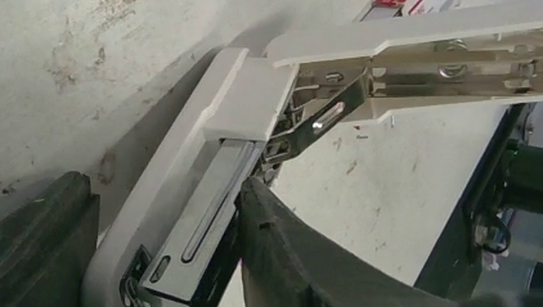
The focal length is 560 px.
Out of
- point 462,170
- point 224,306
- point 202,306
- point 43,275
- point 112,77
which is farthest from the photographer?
point 462,170

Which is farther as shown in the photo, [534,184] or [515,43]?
[534,184]

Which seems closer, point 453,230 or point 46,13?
point 46,13

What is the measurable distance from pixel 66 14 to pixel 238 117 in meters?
0.056

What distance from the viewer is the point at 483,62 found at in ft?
0.517

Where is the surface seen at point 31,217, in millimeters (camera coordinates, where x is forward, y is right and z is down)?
(101, -46, 12)

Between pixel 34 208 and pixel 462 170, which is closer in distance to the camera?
pixel 34 208

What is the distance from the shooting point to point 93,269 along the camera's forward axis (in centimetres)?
12.5

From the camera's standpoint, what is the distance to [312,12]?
236 millimetres

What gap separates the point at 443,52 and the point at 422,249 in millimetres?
292

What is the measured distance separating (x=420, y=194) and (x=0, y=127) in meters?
0.323

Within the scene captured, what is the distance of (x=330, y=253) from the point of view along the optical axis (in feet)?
0.310

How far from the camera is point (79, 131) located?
0.146 metres

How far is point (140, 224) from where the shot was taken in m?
0.133

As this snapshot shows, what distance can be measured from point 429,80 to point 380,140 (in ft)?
0.529

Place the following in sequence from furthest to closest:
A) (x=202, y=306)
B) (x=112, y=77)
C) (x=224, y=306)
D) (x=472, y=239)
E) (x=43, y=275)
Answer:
(x=472, y=239) > (x=224, y=306) > (x=112, y=77) > (x=202, y=306) > (x=43, y=275)

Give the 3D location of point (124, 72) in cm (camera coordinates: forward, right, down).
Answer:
(15.5, -4.2, -2.3)

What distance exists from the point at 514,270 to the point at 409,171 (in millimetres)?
484

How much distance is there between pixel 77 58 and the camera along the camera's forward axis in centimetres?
14.0

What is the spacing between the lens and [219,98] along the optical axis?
165 millimetres

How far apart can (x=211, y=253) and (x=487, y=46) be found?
9.5 centimetres

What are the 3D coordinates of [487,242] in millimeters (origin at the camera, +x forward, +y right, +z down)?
(567, 200, 83)

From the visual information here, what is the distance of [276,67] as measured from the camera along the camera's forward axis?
0.174 metres
